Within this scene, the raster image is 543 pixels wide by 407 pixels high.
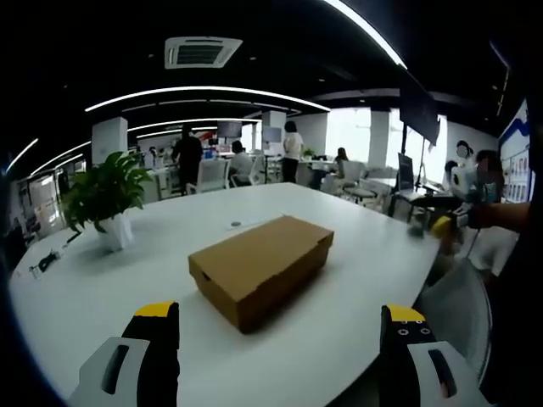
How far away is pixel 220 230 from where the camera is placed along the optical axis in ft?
2.05

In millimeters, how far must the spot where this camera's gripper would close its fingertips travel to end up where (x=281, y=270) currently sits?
175

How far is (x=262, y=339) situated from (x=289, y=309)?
0.09 metres

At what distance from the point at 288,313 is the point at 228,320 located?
11.5 centimetres

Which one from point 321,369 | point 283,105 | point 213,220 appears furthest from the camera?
point 283,105

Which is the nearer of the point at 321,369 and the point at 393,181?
the point at 321,369

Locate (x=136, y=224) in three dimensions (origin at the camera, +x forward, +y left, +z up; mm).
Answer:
(623, 655, -9)

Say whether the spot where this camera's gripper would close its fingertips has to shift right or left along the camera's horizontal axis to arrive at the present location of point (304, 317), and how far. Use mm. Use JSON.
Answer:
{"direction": "right", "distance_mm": 47}

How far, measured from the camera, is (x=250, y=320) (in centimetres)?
27.1

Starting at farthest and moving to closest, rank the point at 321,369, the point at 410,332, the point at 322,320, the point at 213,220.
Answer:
the point at 213,220 > the point at 322,320 > the point at 321,369 > the point at 410,332

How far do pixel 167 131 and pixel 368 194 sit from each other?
21.196 ft

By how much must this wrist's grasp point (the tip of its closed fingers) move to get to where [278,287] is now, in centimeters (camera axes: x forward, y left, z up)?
(18.0, 0.1, -6.4)

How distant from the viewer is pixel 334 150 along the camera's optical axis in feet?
15.46

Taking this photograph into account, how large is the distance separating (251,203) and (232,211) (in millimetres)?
138

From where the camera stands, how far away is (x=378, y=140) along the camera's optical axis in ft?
11.93

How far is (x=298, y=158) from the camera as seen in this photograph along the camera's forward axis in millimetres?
3172

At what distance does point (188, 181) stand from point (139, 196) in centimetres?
216.4

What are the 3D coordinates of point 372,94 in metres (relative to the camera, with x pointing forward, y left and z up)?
(2.778, -1.974, 2.759)

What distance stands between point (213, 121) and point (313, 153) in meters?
3.83

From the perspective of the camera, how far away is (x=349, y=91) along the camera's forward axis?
122.81 inches

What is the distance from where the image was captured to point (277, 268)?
30.0cm

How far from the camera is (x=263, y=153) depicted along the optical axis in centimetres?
349.7

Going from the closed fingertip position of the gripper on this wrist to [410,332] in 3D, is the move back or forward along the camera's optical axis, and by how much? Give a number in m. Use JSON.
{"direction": "back", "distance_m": 0.062}

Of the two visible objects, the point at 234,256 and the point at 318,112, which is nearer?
the point at 234,256

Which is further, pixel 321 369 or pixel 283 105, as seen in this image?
pixel 283 105

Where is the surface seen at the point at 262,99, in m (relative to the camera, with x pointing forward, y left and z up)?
(4.372, 0.529, 3.598)

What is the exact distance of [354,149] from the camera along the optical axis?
4.25 meters
